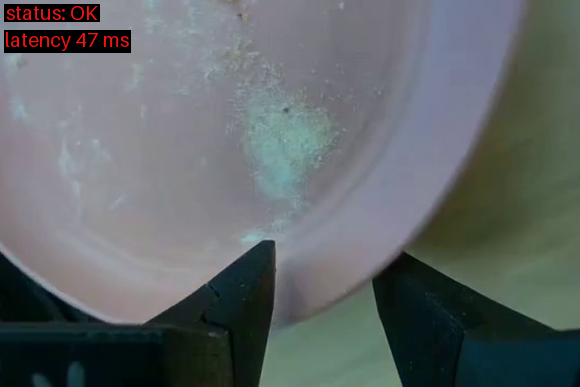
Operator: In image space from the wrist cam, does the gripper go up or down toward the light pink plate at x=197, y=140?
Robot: I'd say up.
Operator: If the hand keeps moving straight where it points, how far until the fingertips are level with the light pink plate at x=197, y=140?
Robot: 1.0 inches forward.
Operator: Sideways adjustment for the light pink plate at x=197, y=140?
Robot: 1.8 inches left or so.
